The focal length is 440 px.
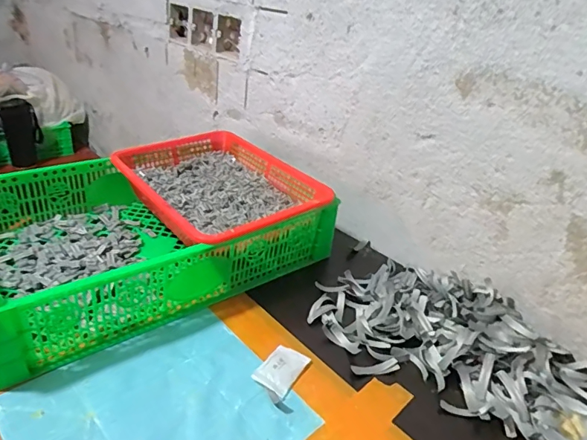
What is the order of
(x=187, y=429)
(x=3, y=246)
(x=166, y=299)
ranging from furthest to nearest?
(x=3, y=246) > (x=166, y=299) > (x=187, y=429)

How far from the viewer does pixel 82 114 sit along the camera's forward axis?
4.476 feet

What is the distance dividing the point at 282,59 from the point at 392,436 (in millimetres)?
605

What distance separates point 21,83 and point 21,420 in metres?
1.14

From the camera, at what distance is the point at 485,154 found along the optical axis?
582mm

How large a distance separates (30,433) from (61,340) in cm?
9.3

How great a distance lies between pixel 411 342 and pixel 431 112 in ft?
1.00

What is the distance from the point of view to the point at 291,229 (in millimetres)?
619

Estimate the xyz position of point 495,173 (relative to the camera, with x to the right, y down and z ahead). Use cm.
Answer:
(25.2, -5.9, 58.0)

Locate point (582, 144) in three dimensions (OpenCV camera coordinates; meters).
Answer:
(0.312, -0.082, 0.509)

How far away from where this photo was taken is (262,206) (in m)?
0.68

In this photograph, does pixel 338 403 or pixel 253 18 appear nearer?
pixel 338 403

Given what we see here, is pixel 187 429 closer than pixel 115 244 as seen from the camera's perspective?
Yes

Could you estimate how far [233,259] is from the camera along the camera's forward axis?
0.57 metres

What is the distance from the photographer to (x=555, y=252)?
55.8 cm

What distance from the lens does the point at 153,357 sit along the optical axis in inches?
18.67

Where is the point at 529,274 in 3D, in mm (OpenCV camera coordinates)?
(296, 69, 586)

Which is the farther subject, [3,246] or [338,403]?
[3,246]

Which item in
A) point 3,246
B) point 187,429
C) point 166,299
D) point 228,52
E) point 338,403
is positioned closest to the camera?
point 187,429

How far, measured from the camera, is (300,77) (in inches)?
29.89

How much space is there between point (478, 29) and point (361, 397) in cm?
44.5

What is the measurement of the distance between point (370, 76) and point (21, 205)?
0.54 metres

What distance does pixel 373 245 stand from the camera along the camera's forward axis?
2.475 feet
